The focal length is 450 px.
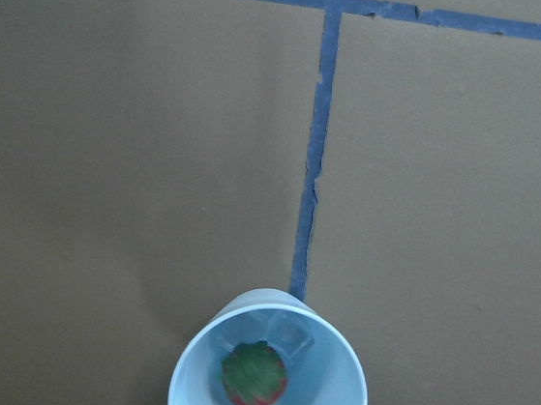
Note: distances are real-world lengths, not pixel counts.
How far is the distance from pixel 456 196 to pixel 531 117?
6.5 cm

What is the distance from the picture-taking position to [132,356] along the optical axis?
0.255 m

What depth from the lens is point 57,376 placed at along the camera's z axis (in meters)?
0.253

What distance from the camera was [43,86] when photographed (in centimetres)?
25.2

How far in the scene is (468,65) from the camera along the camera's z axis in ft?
0.850

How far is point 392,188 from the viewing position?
259mm

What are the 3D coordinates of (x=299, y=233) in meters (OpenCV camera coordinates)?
(0.017, 0.018, 0.257)

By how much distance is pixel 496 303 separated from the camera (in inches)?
10.29

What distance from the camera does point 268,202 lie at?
25.6 cm

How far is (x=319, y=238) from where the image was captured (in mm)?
258

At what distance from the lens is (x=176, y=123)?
25.4cm

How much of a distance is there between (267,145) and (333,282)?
87 millimetres

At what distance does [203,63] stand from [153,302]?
0.138 metres

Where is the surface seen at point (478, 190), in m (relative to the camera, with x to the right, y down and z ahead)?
(0.121, -0.007, 0.260)

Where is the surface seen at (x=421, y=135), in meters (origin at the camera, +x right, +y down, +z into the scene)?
(0.087, -0.039, 0.259)

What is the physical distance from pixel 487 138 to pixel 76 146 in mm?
234

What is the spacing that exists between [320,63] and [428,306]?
0.504ft

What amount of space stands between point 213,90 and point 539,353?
244 millimetres
